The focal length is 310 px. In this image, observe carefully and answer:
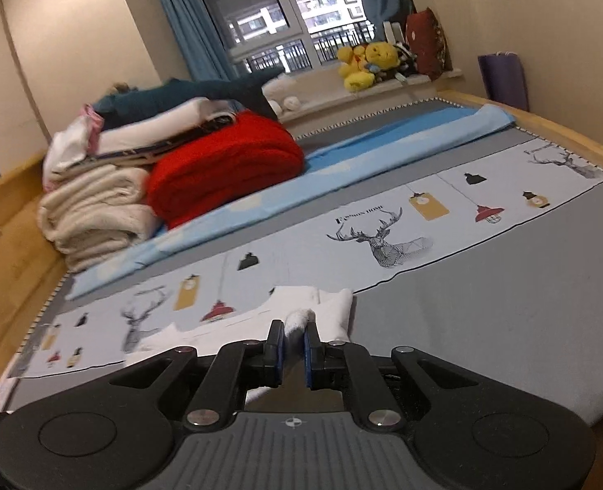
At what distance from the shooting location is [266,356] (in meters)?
0.096

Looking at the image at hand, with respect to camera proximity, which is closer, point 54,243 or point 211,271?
point 211,271

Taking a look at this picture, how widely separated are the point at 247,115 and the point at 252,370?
3.831 feet

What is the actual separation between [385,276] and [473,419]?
50.3 cm

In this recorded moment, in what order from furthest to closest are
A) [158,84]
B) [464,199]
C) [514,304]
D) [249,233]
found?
[158,84], [249,233], [464,199], [514,304]

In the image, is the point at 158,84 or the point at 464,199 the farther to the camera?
the point at 158,84

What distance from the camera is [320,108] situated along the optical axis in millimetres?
1422

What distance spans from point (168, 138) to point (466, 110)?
1.166 metres

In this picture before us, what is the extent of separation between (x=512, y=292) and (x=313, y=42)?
7.427ft

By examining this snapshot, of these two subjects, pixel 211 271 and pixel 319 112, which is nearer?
pixel 211 271

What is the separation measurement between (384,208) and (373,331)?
1.195ft

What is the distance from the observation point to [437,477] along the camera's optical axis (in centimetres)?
3.8

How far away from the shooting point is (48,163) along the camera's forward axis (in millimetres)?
1023

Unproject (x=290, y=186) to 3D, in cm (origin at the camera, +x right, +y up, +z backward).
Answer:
(-3.6, 19.0, -98.4)

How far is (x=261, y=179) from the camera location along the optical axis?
1.065 metres

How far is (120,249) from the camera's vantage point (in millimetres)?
1088

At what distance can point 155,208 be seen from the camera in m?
1.049

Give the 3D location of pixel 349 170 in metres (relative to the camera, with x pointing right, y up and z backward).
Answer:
(0.149, 0.231, -0.933)

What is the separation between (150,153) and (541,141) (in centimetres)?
138.2

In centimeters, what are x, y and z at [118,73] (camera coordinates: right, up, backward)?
(-93.7, 89.7, -120.4)

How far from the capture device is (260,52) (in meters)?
1.996

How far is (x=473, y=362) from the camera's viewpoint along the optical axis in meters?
0.342

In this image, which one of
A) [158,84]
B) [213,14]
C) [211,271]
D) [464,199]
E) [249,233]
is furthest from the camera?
[213,14]
